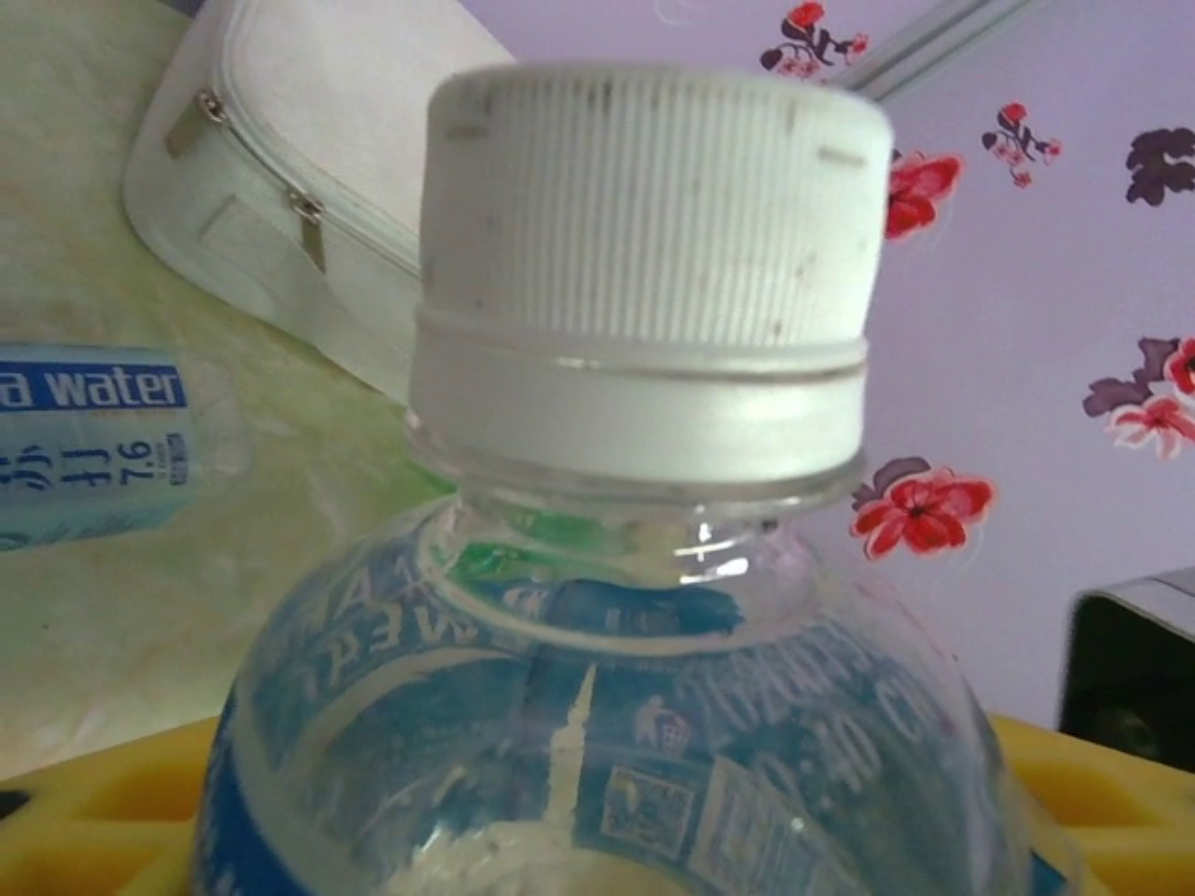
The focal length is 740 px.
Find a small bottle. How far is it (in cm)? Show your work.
Location: (118, 437)
Endpoints: (126, 348), (126, 531)
Size in the image = 531 - 348 = 183 px
Actual size ~ 6.0 cm
Depth = focal length * actual size / size in the image = 740 * 6.0 / 183 = 24.3 cm
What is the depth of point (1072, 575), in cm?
55.9
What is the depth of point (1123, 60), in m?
0.552
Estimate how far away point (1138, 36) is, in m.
0.548
